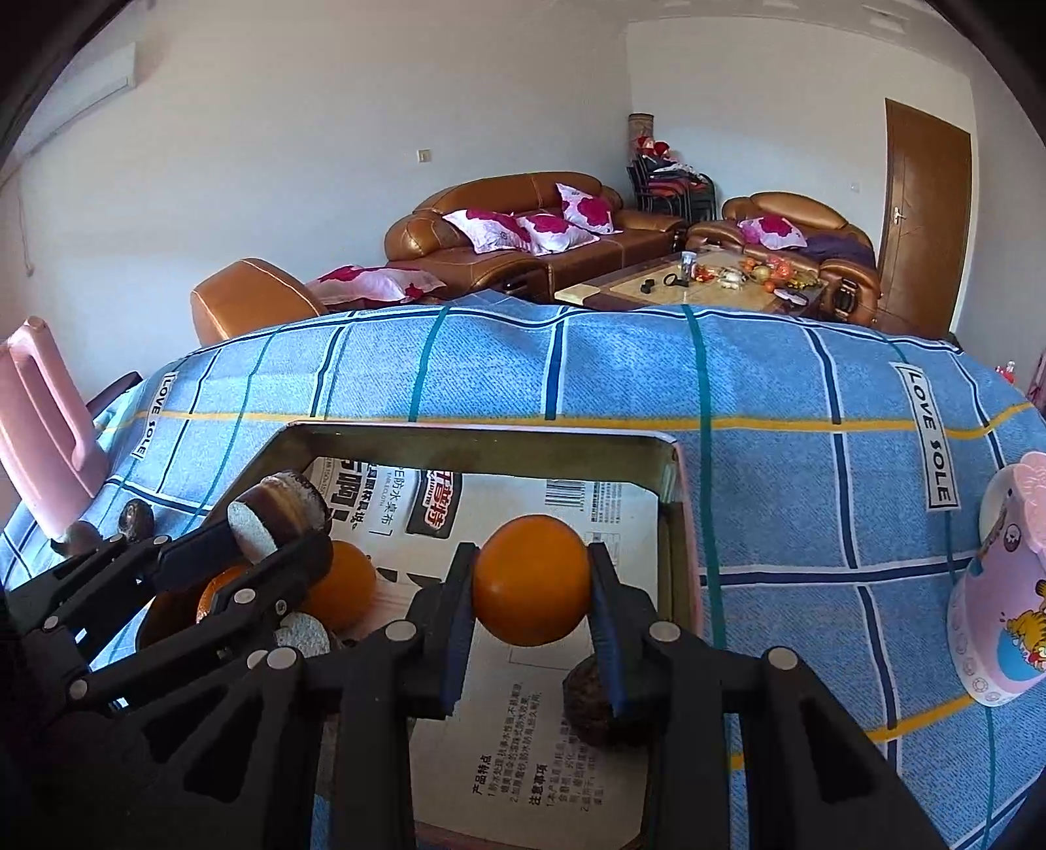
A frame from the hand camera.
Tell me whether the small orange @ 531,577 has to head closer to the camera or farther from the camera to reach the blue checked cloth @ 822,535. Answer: farther
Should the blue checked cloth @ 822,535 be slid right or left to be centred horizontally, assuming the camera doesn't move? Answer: left
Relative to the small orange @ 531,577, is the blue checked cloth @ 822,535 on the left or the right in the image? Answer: right
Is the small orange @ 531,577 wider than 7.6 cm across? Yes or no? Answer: no
